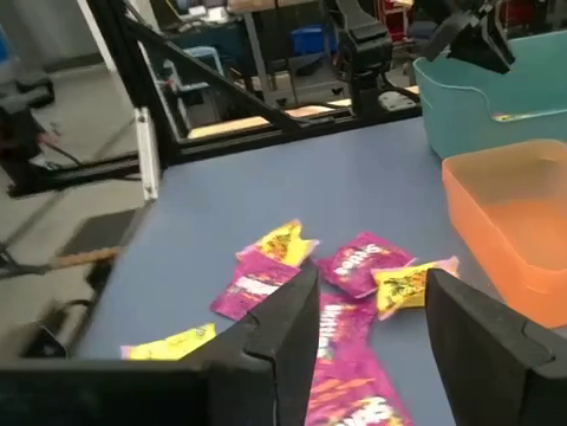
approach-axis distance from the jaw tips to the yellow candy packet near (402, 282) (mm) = 187
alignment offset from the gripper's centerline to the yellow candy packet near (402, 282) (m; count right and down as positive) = [+0.041, +0.111]
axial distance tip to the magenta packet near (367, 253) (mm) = 249
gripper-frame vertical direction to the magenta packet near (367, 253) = down
